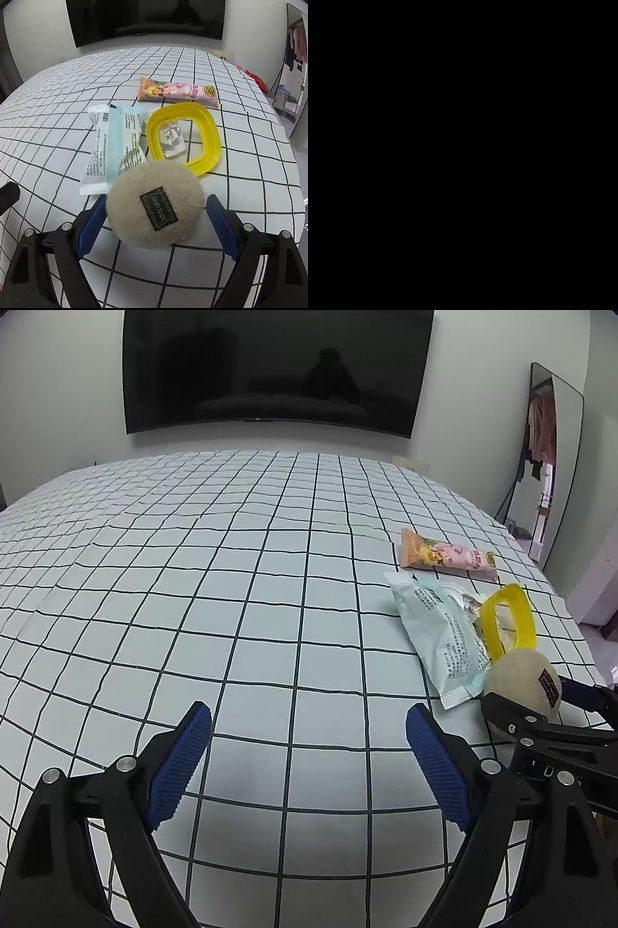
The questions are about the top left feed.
i need the depth for the beige fuzzy pouch at 155,204
Measure in inches. -> roughly 3.3 inches
i need the depth for the point at 164,110
Measure in inches. -> roughly 5.2 inches
i need the depth for the point at 130,225
Measure in inches. -> roughly 3.2 inches
i need the depth for the point at 45,133
Measure in inches. -> roughly 8.1 inches
i need the depth for the point at 229,272
Measure in inches. -> roughly 3.2 inches
i need the depth for the point at 65,118
Measure in inches. -> roughly 8.8 inches
